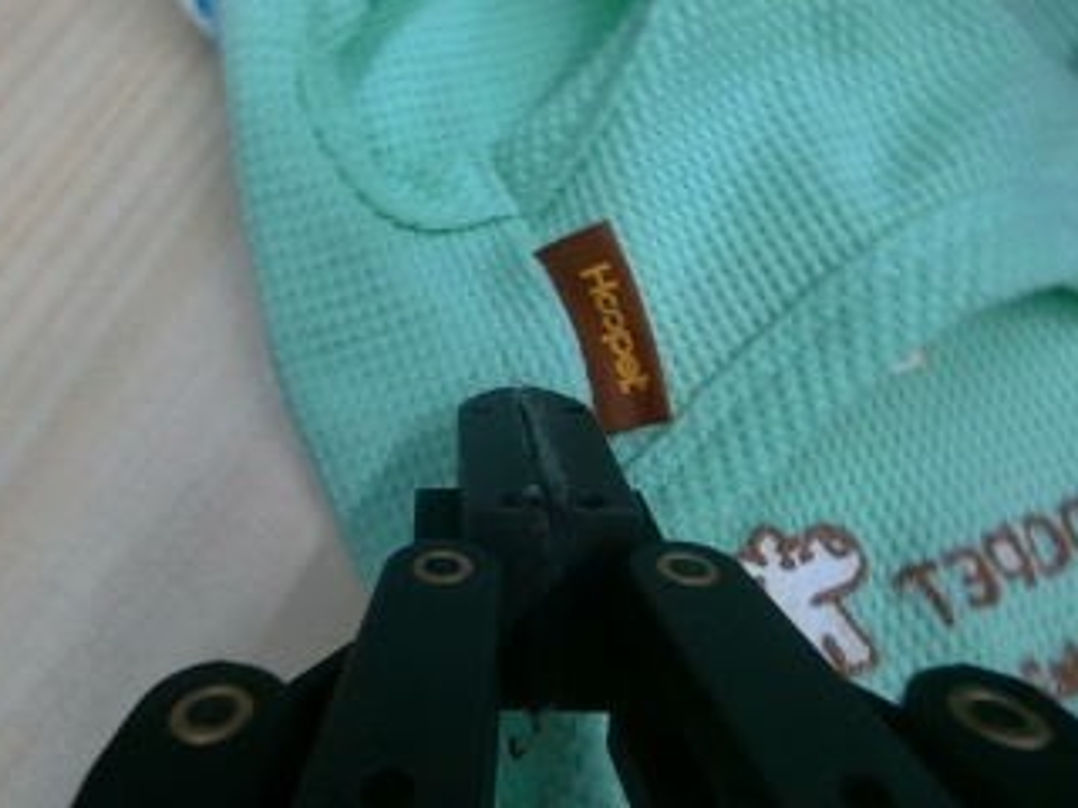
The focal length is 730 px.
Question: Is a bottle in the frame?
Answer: no

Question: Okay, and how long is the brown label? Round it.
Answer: 3cm

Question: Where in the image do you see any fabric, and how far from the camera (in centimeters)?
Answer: <783, 254>, 10cm

